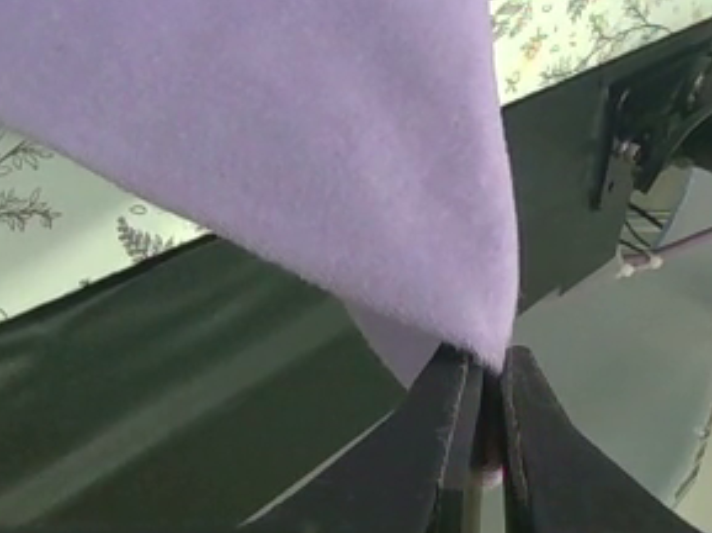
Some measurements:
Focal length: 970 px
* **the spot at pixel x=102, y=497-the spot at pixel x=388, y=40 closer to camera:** spot at pixel x=388, y=40
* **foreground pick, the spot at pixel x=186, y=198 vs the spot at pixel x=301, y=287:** spot at pixel x=186, y=198
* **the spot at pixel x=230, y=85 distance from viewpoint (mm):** 173
